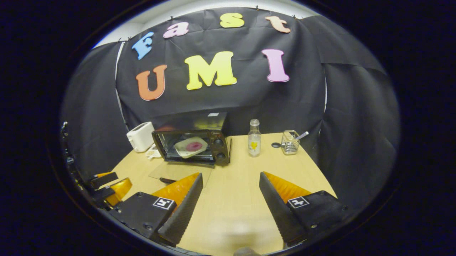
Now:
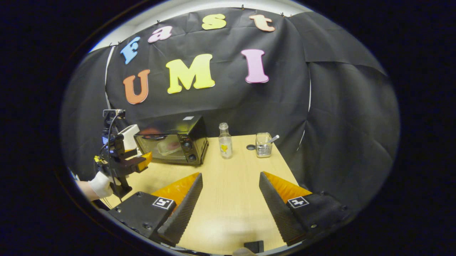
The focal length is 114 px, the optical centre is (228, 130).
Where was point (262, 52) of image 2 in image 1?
[281, 52]
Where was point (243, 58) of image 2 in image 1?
[264, 57]
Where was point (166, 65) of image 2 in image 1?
[185, 61]
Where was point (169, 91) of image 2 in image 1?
[188, 87]
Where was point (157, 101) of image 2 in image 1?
[174, 97]
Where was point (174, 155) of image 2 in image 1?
[198, 154]
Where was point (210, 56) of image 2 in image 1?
[231, 53]
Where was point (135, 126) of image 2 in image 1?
[149, 123]
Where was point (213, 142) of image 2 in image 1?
[237, 140]
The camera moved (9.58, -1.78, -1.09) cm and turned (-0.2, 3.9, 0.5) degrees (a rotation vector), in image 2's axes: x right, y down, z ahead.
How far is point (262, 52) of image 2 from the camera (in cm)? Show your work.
Match in image 1: (281, 52)
Lens distortion: too large to triangulate
Estimated depth ≈ 60.0 cm
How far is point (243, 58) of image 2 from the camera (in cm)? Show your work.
Match in image 1: (264, 57)
Lens distortion: too large to triangulate
Estimated depth ≈ 63.1 cm
